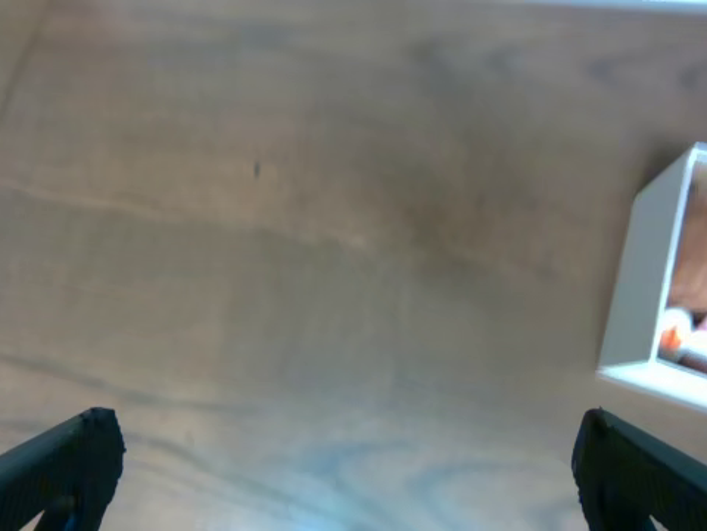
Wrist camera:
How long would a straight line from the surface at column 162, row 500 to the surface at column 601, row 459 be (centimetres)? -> 47.1 cm
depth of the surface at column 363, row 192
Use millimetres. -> 524 mm
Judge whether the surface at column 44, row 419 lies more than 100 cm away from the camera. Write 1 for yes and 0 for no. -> 0
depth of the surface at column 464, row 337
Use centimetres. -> 47.3 cm
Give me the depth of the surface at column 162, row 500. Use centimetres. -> 45.3 cm
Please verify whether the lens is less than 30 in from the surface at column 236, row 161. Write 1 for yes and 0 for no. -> 1
